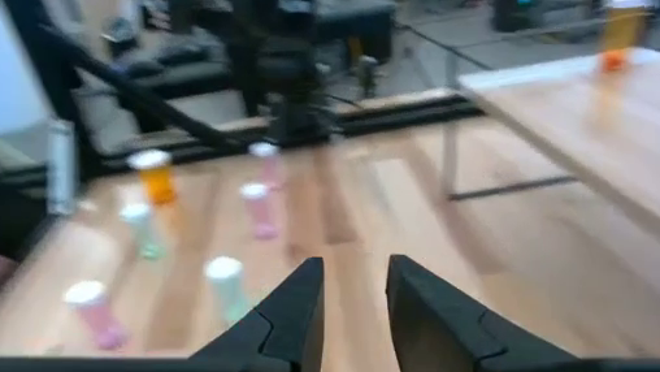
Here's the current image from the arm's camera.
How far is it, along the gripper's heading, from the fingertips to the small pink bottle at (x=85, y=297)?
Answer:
19.8 centimetres
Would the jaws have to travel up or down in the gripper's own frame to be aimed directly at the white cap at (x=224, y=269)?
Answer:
down
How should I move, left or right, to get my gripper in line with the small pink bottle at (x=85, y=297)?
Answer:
left
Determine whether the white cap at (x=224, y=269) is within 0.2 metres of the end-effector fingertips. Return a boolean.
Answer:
false
